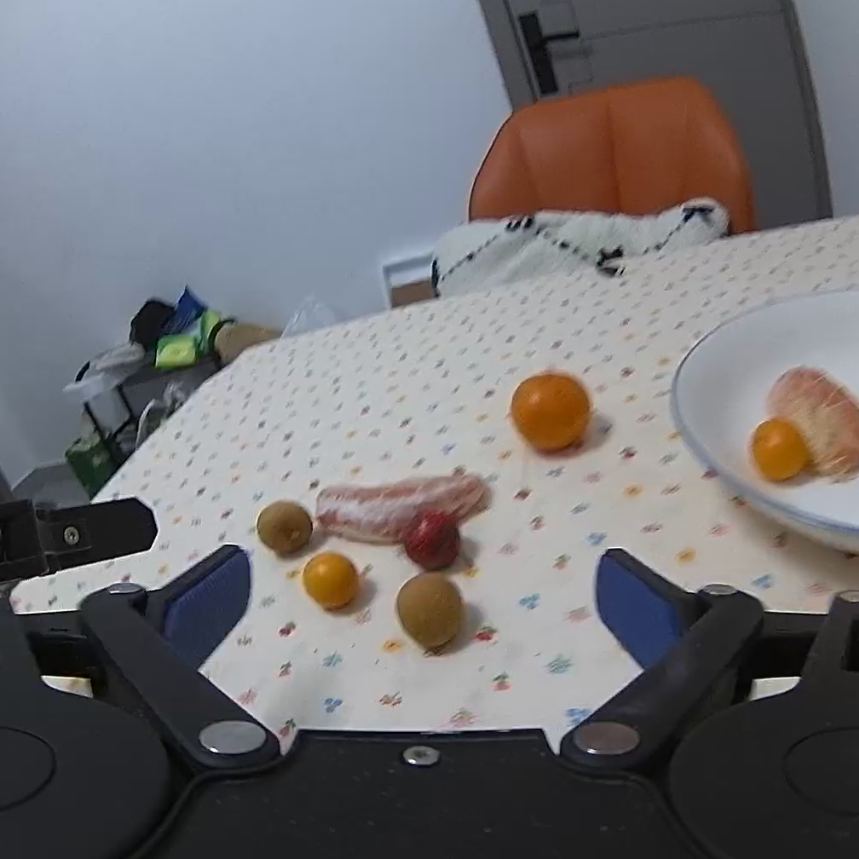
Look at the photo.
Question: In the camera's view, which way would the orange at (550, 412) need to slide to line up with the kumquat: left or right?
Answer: left

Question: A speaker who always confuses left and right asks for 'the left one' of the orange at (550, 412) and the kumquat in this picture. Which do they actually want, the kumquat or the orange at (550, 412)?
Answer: the orange

